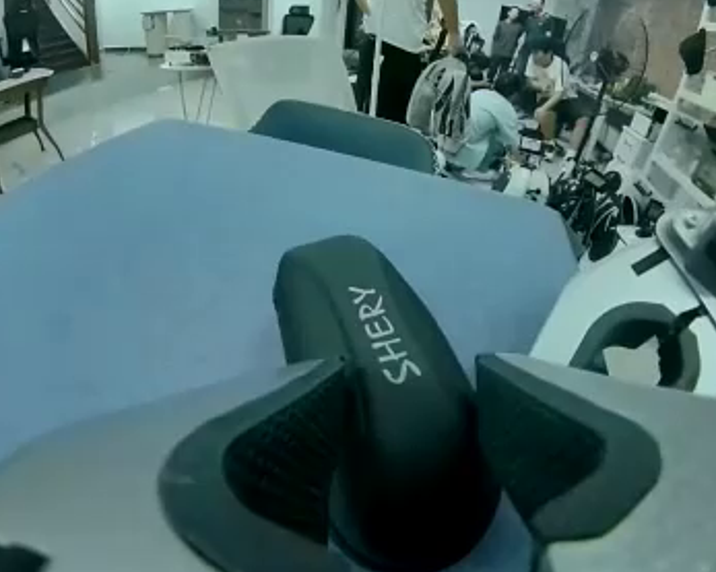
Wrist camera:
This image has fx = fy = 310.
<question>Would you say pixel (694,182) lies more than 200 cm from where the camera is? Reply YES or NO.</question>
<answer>NO</answer>
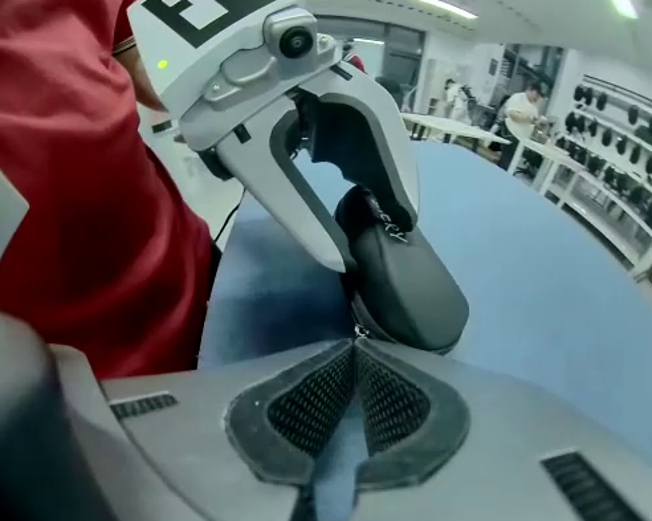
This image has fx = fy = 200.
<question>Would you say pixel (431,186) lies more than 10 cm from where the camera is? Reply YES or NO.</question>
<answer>YES</answer>
